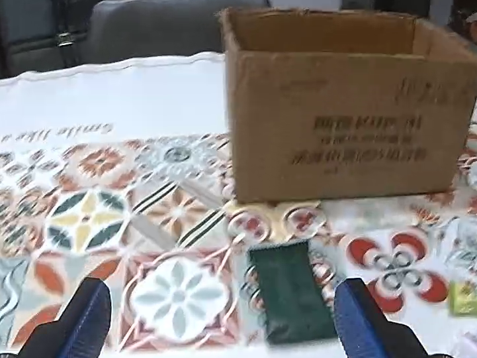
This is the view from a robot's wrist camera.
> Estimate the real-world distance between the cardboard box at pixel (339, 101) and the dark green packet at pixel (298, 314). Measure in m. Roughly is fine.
0.17 meters.
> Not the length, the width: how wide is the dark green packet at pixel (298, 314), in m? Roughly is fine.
0.04 meters.
